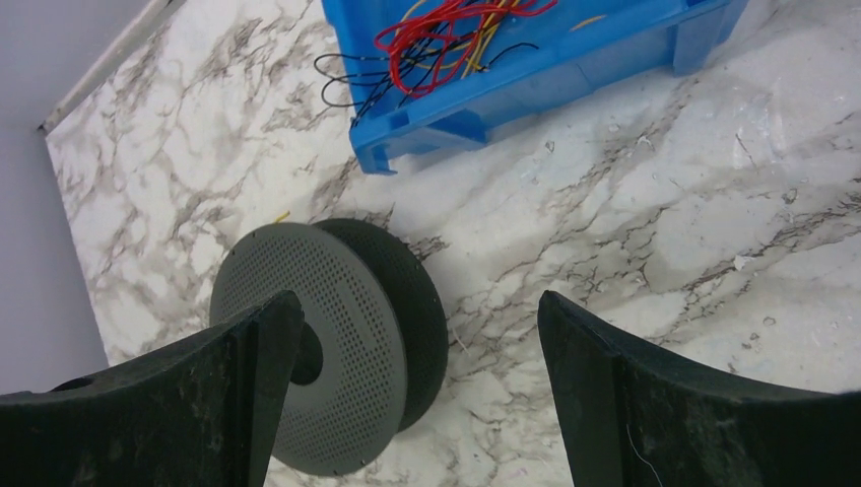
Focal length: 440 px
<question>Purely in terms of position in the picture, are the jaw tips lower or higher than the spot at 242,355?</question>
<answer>higher</answer>
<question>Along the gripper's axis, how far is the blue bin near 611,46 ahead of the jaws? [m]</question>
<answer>approximately 0.095 m</answer>
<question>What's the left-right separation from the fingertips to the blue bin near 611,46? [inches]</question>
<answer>3.1 in to the right</answer>
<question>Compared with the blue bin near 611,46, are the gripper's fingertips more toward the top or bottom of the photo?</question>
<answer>bottom</answer>
